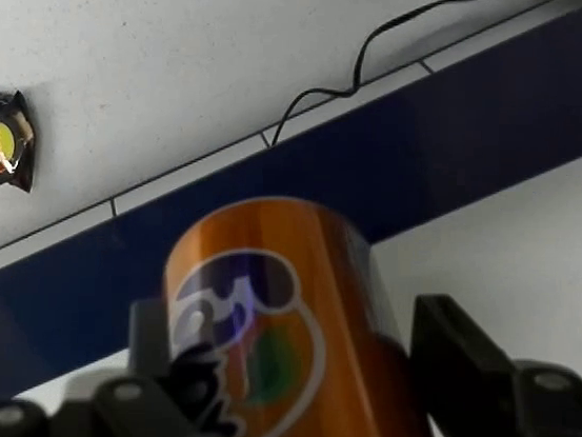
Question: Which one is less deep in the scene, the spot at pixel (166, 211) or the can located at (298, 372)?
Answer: The can located at (298, 372)

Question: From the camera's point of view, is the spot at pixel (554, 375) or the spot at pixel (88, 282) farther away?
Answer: The spot at pixel (88, 282)

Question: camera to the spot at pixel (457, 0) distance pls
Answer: 93.1 cm

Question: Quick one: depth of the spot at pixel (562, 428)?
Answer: 11.8 cm

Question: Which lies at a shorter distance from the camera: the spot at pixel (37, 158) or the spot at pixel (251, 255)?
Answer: The spot at pixel (251, 255)

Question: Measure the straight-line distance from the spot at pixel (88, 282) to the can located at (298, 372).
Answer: 12.8 cm

